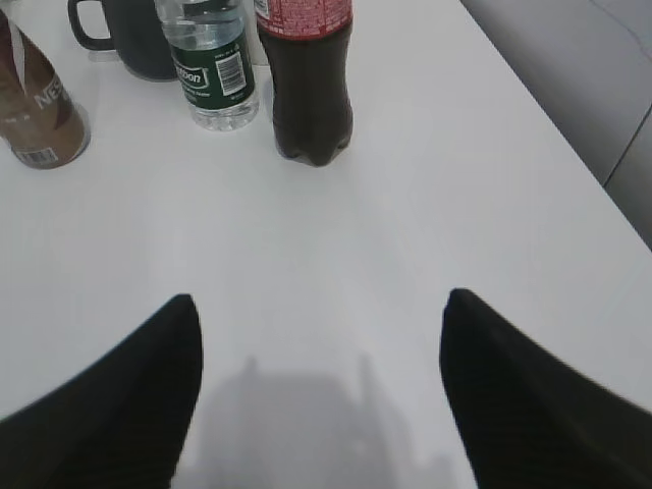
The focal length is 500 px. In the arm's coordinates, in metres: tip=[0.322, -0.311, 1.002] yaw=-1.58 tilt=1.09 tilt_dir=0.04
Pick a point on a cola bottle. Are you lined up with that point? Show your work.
Cola bottle: pixel (306, 82)
Going straight down, the gripper lands at: (354, 480)
Error right in the image ≈ -0.015 m
Error up in the image ≈ 0.212 m
Image right, in the arm's axes = (cos(yaw), sin(yaw)) = (cos(-1.58), sin(-1.58)) = (-0.009, -1.000)
Image up, in the arm's axes = (-sin(yaw), cos(yaw)) = (1.000, -0.009)
Move = error right × image right + error up × image up = -0.015 × (-0.009, -1.000) + 0.212 × (1.000, -0.009) = (0.212, 0.013) m
New position = tip + move = (0.322, -0.311) + (0.212, 0.013) = (0.534, -0.298) m
Distance to move = √(0.212² + 0.013²) = 0.212 m
Lined up (within 0.02 m)? 0.212 ≥ 0.02, so no
